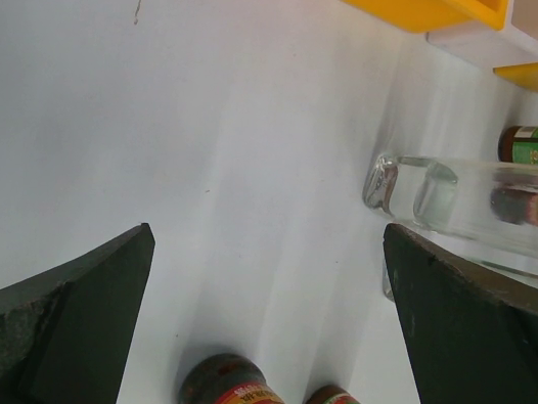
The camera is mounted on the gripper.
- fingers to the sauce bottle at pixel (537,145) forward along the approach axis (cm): 22.8
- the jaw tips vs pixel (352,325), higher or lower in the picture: higher
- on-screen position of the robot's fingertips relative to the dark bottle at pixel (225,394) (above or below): above
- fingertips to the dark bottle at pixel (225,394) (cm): 15.6
